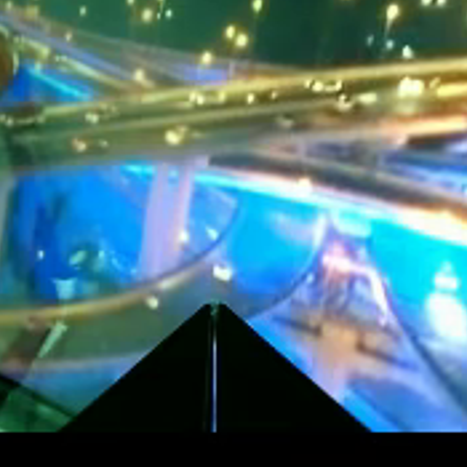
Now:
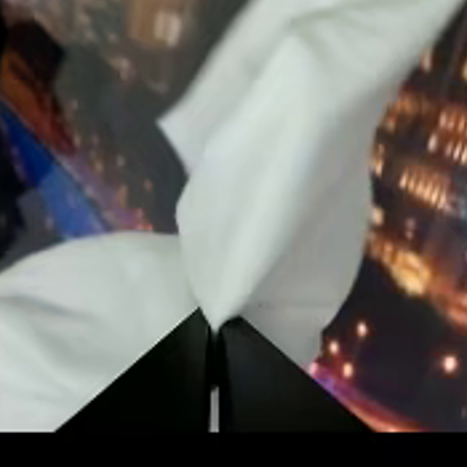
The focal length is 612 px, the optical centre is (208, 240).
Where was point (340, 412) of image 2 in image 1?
on the gripper
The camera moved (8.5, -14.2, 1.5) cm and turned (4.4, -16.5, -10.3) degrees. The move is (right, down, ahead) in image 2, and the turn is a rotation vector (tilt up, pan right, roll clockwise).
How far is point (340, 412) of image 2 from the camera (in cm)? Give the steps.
In image 1: it moves with the camera, so can't triangulate
Depth ≈ 14.7 cm
